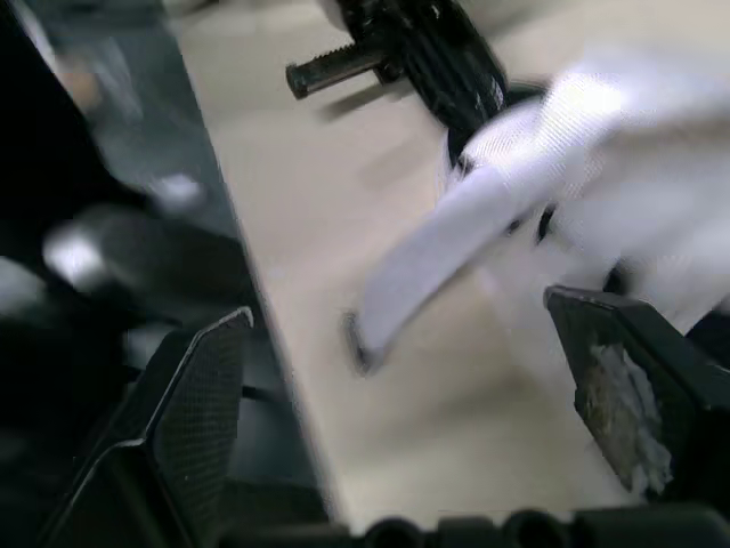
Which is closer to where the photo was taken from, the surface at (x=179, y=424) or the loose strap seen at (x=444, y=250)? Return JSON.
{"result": "surface at (x=179, y=424)"}

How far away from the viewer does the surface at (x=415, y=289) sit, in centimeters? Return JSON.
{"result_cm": 15.4}

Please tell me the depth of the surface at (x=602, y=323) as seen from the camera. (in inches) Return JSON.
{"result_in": 3.2}

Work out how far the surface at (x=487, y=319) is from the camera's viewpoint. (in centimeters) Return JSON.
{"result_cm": 17.8}

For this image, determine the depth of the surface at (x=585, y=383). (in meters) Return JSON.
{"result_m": 0.088}

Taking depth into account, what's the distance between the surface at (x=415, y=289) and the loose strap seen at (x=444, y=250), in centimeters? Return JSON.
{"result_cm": 1.7}

